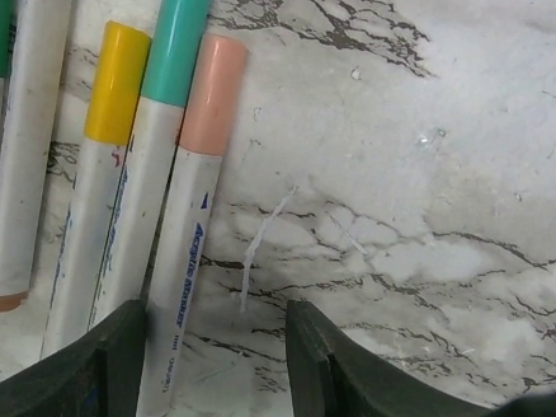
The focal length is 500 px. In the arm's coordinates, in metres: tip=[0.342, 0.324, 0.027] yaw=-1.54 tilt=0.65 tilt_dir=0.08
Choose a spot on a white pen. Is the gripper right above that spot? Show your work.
White pen: pixel (187, 1)
Spot straight below the gripper: (217, 300)
Error right in the picture ≈ -0.005 m
Error up in the picture ≈ 0.084 m
Picture right, in the arm's axes = (cos(yaw), sin(yaw)) = (cos(-1.54), sin(-1.54)) = (0.031, -1.000)
Picture up, in the arm's axes = (-sin(yaw), cos(yaw)) = (1.000, 0.031)
Move = error right × picture right + error up × picture up = -0.005 × (0.031, -1.000) + 0.084 × (1.000, 0.031) = (0.084, 0.008) m
Goal = tip + move = (0.342, 0.324) + (0.084, 0.008) = (0.426, 0.332) m
Distance to move = √(0.084² + 0.008²) = 0.084 m
Lined up (within 0.02 m)? 0.084 ≥ 0.02, so no
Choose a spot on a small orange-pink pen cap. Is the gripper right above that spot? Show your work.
Small orange-pink pen cap: pixel (224, 55)
Spot straight below the gripper: (217, 300)
Error right in the picture ≈ 0.004 m
Error up in the picture ≈ 0.071 m
Picture right, in the arm's axes = (cos(yaw), sin(yaw)) = (cos(-1.54), sin(-1.54)) = (0.031, -1.000)
Picture up, in the arm's axes = (-sin(yaw), cos(yaw)) = (1.000, 0.031)
Move = error right × picture right + error up × picture up = 0.004 × (0.031, -1.000) + 0.071 × (1.000, 0.031) = (0.071, -0.002) m
Goal = tip + move = (0.342, 0.324) + (0.071, -0.002) = (0.413, 0.322) m
Distance to move = √(0.071² + (-0.002)²) = 0.071 m
Lined up (within 0.02 m)? 0.071 ≥ 0.02, so no
